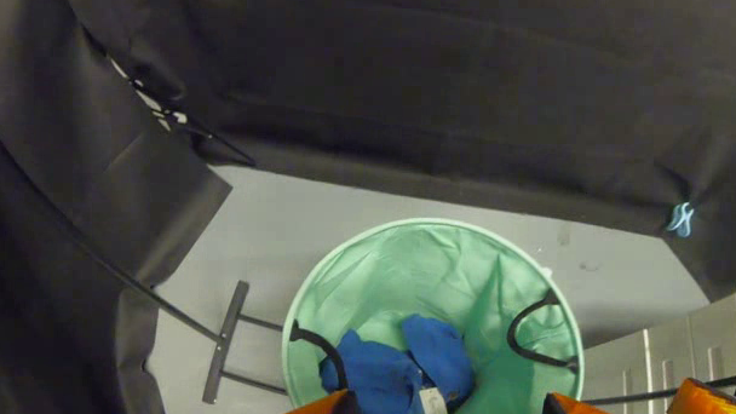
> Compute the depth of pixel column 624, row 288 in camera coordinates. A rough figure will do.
Around 36 inches
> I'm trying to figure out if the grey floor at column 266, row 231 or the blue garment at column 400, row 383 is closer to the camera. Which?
The blue garment
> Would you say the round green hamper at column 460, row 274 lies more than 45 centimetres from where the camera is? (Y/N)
Y
